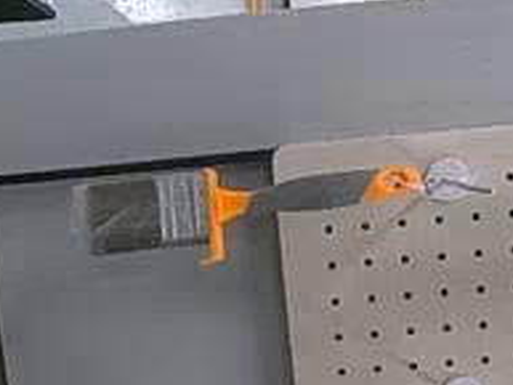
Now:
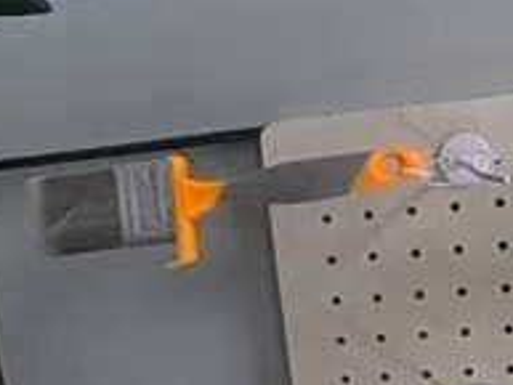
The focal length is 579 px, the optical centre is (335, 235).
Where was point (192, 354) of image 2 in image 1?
[198, 354]
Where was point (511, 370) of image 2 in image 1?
[485, 360]
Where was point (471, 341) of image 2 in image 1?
[452, 335]
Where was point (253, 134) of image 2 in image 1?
[264, 154]
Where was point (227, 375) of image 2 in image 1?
[230, 373]
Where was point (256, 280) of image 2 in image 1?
[260, 285]
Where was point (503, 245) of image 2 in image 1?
[478, 252]
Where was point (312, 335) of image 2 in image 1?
[313, 333]
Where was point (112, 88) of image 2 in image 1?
[133, 111]
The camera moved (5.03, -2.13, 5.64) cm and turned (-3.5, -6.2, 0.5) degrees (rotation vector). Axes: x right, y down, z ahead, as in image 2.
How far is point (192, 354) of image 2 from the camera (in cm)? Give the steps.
Match in image 1: (198, 354)
Lens distortion: small
With the camera's turn undone = (198, 354) rotated by (3.5, 6.2, -0.5) degrees = (265, 316)
Disparity in x = 265 − 192 = 73 px
Pixels from centre = 265 − 335 = -70 px
Depth = (focal length × move right − pixels from centre × move ahead) ÷ disparity = (579 × 5.03 − (-70) × 5.64) ÷ 73 = (2912.37 − (-394.8)) ÷ 73 = 3307.17 ÷ 73 = 45.3 cm
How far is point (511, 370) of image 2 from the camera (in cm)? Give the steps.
Match in image 1: (485, 360)
Lens distortion: small
With the camera's turn undone = (485, 360) rotated by (3.5, 6.2, -0.5) degrees = (553, 325)
Disparity in y = 325 − 370 = -45 px
Pixels from centre = 325 − 235 = 90 px
Depth = (focal length × move down − pixels from centre × move ahead) ÷ disparity = (579 × (-2.13) − 90 × 5.64) ÷ (-45) = (-1233.27 − 507.6) ÷ (-45) = -1740.87 ÷ (-45) = 38.7 cm
